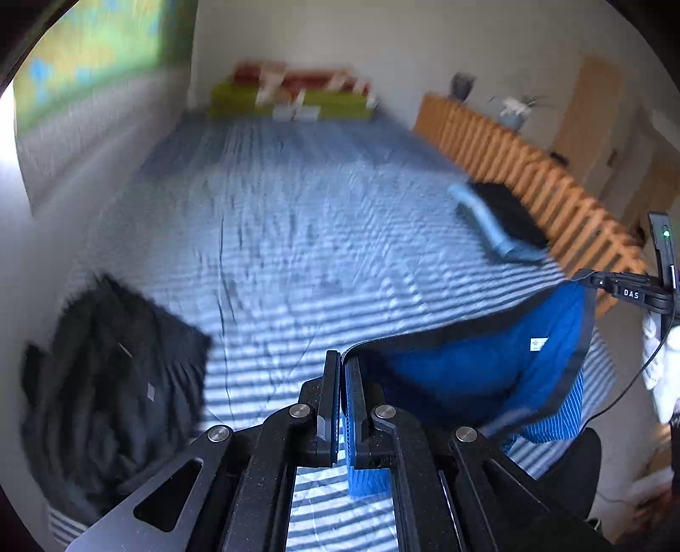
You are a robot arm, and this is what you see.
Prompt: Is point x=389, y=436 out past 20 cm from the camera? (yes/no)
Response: no

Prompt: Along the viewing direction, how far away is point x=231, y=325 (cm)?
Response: 38.1 cm

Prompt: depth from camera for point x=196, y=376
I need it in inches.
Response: 12.2 in

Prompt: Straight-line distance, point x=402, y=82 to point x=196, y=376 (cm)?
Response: 207.8 cm

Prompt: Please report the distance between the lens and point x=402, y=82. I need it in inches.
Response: 56.1 in

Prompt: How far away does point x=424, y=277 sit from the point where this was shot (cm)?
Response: 51.1 cm

